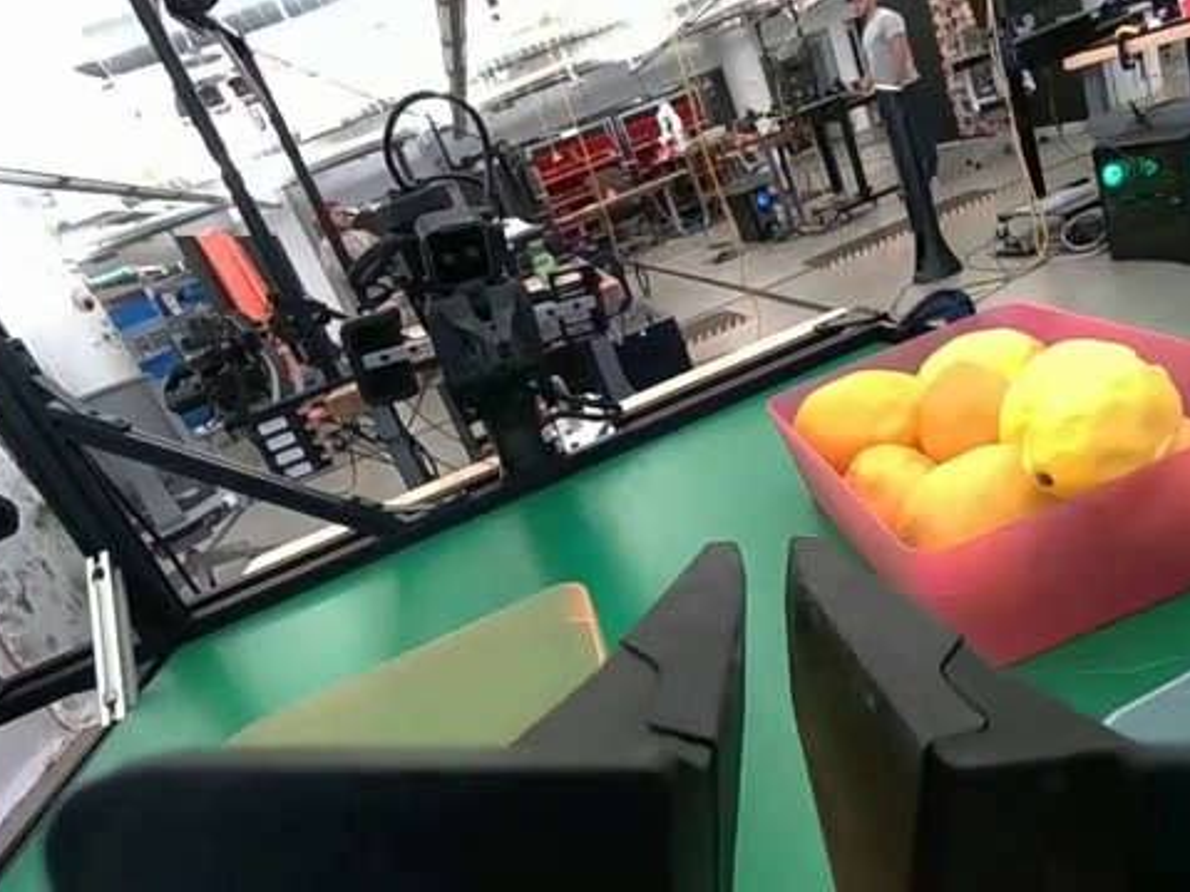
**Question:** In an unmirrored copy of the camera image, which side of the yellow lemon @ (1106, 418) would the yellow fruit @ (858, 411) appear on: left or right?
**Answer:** Left.

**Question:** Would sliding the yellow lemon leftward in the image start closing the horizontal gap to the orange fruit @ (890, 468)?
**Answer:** Yes.

